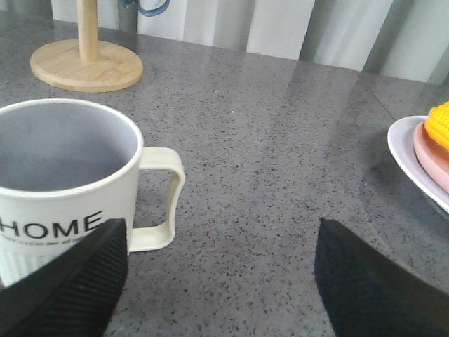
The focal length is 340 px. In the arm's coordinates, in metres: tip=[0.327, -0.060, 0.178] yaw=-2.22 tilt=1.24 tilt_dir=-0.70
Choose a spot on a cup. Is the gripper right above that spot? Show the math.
Cup: at (74, 154)
Spot straight below the gripper: below the picture
Offset right in the picture ≈ -0.090 m
Offset up in the picture ≈ 0.106 m
Picture right, in the arm's axes = (cos(yaw), sin(yaw)) = (cos(-2.22), sin(-2.22)) = (-0.605, -0.797)
Picture up, in the arm's axes = (-sin(yaw), cos(yaw)) = (0.797, -0.605)
Move = offset right × picture right + offset up × picture up = -0.090 × (-0.605, -0.797) + 0.106 × (0.797, -0.605) = (0.139, 0.008) m
Target = tip + move = (0.327, -0.060) + (0.139, 0.008) = (0.466, -0.052) m
Length of the move = √(0.139² + 0.008²) = 0.139 m
Lined up (within 0.02 m)? 0.139 ≥ 0.02, so no
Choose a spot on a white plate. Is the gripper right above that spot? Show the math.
White plate: at (400, 137)
Spot straight below the gripper: below the picture
Offset right in the picture ≈ 0.205 m
Offset up in the picture ≈ 0.230 m
Picture right, in the arm's axes = (cos(yaw), sin(yaw)) = (cos(-2.22), sin(-2.22)) = (-0.605, -0.797)
Picture up, in the arm's axes = (-sin(yaw), cos(yaw)) = (0.797, -0.605)
Move = offset right × picture right + offset up × picture up = 0.205 × (-0.605, -0.797) + 0.230 × (0.797, -0.605) = (0.059, -0.303) m
Target = tip + move = (0.327, -0.060) + (0.059, -0.303) = (0.386, -0.363) m
Length of the move = √(0.059² + (-0.303)²) = 0.309 m
Lined up (within 0.02 m)? 0.309 ≥ 0.02, so no
